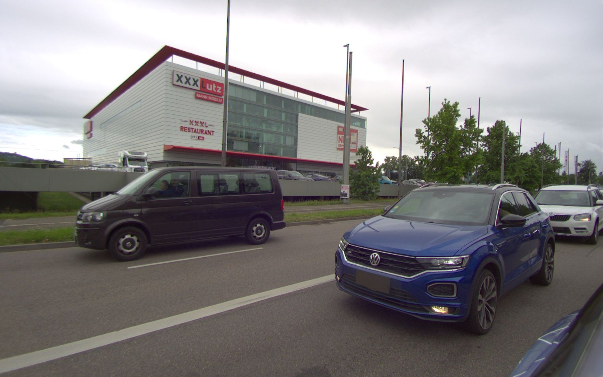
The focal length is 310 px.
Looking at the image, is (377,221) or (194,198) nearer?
(377,221)

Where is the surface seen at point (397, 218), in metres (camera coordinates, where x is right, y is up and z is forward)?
(1.36, -0.44, 4.25)

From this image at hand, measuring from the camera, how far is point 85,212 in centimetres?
612

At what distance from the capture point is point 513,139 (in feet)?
136

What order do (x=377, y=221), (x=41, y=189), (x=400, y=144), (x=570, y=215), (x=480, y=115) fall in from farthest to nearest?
(x=480, y=115) → (x=400, y=144) → (x=41, y=189) → (x=570, y=215) → (x=377, y=221)

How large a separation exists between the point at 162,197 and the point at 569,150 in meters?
103

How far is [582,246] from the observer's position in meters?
8.08

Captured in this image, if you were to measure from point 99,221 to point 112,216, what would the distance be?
233mm

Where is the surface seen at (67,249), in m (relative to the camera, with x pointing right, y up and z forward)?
(-5.33, -1.43, 7.22)

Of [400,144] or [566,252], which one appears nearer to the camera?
[566,252]

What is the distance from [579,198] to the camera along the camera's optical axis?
10037mm

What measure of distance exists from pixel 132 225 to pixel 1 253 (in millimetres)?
3010

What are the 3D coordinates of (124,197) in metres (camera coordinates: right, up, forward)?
(-3.49, -0.25, 6.29)

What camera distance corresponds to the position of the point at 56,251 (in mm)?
6980

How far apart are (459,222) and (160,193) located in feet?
20.1

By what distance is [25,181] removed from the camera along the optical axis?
17557 mm

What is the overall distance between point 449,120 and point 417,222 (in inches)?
1346

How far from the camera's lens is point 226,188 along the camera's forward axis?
7.76 meters

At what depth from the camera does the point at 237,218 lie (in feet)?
25.0

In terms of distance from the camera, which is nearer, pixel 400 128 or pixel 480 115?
pixel 400 128

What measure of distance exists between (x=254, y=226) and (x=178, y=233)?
1940 mm

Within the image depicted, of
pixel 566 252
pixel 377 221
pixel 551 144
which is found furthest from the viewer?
pixel 551 144

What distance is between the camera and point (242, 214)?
770 cm
